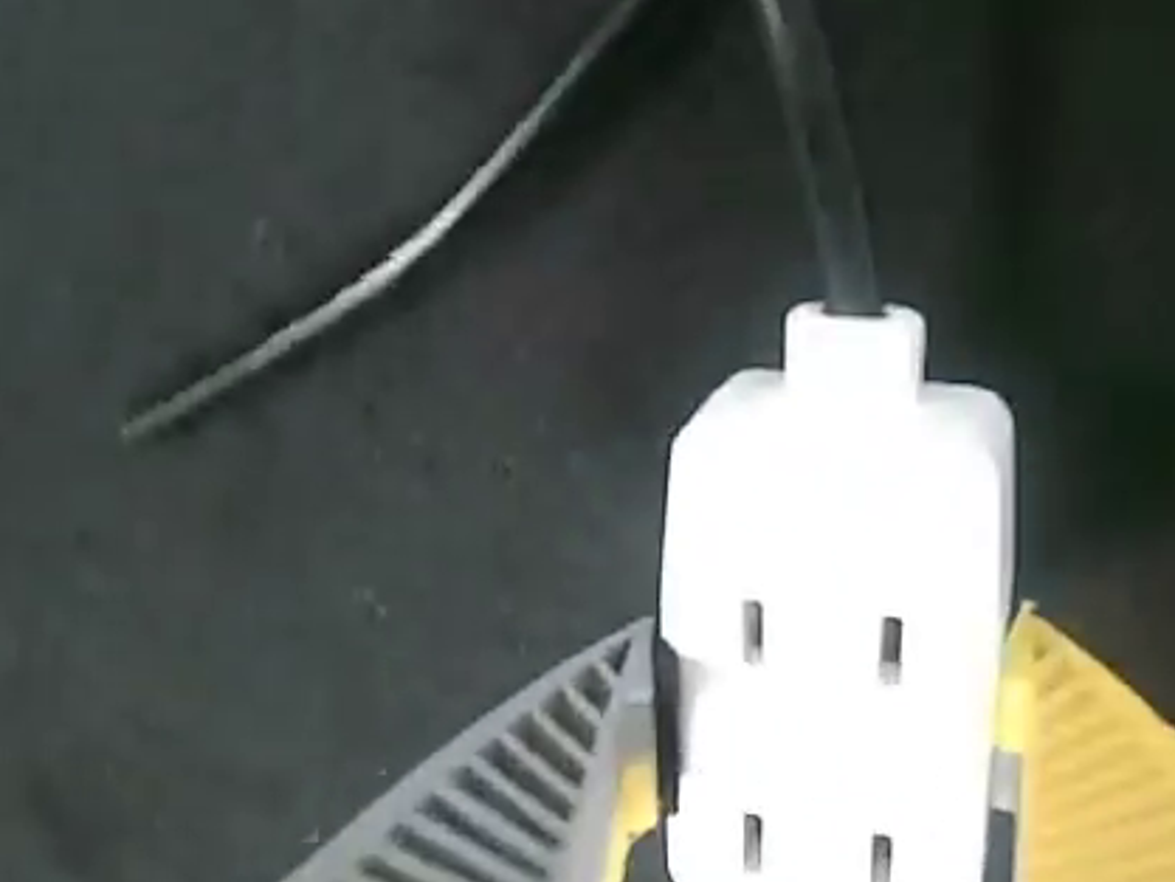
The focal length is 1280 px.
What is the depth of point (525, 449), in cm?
13.8
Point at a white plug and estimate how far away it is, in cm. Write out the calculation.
Location: (838, 488)
Edges: (661, 603), (1003, 632)
Span in pixels = sqrt((1003 - 661)**2 + (632 - 603)**2) = 343 px
Real span ~ 2.9 cm
Distance = focal length * real span / span in pixels = 1280 * 2.9 / 343 = 10.8 cm
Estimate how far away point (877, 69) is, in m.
0.124
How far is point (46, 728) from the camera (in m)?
0.154
